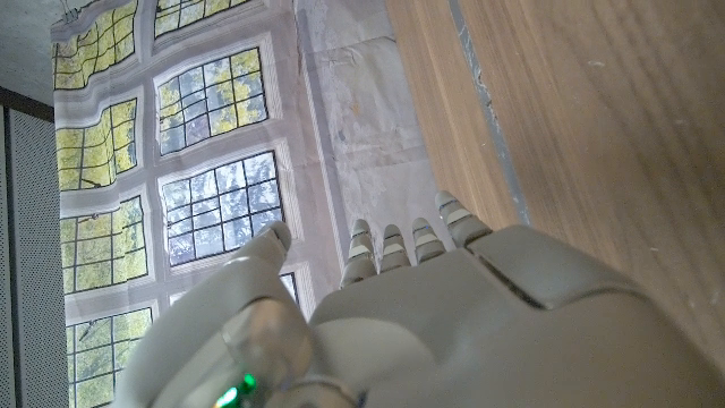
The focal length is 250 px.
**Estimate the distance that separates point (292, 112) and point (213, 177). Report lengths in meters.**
0.210

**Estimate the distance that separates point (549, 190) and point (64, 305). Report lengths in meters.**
0.903

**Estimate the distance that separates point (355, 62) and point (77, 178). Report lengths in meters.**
0.736

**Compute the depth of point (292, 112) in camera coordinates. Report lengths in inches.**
20.7

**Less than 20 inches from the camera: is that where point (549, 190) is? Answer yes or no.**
Yes

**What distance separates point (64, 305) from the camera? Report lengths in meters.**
0.564

